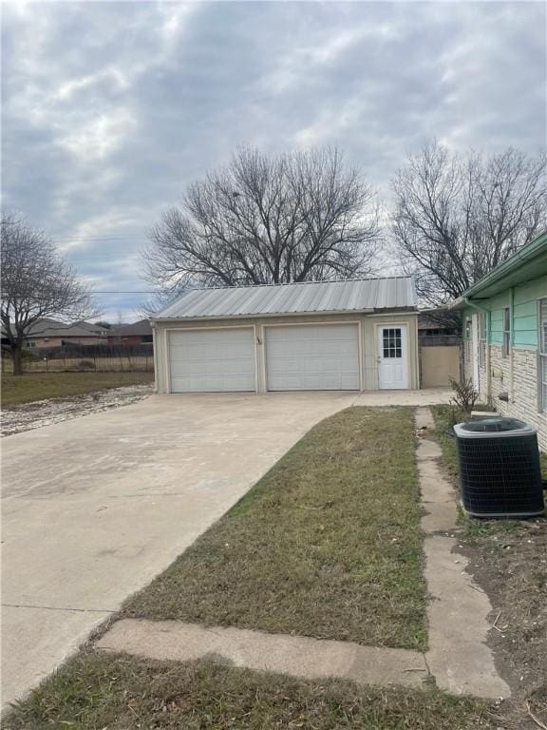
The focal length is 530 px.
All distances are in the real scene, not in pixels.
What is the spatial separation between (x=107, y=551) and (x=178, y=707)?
7.05 ft

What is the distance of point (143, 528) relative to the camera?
4.82m

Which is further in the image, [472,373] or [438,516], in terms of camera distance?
[472,373]

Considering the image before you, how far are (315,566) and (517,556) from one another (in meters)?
1.41

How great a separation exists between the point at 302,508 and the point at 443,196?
23.4 meters

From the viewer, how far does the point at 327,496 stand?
5.34 m

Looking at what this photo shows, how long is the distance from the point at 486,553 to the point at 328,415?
7.32 m

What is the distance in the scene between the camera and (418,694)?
237 centimetres

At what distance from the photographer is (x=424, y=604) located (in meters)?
3.19

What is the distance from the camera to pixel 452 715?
224 cm

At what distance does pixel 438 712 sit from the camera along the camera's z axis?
226 centimetres

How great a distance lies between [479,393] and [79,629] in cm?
1135

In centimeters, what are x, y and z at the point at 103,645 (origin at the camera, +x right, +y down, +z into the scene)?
(-93, 153, 290)

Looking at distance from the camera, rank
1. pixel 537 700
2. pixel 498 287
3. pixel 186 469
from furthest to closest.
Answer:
1. pixel 498 287
2. pixel 186 469
3. pixel 537 700

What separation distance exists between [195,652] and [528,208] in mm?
26269

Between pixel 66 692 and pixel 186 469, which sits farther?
pixel 186 469

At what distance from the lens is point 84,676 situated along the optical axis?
2.62m

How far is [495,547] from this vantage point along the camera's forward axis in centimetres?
392

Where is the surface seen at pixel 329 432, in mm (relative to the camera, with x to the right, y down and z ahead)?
(926, 1132, 8875)

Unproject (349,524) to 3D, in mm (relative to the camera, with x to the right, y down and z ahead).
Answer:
(647, 1347, 4508)

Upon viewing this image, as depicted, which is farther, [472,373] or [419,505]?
[472,373]

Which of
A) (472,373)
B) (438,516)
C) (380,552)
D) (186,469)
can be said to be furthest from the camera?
(472,373)

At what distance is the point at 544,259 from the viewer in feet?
18.6
